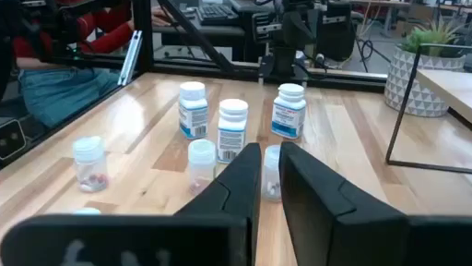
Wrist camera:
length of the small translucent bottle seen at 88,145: 0.07 metres
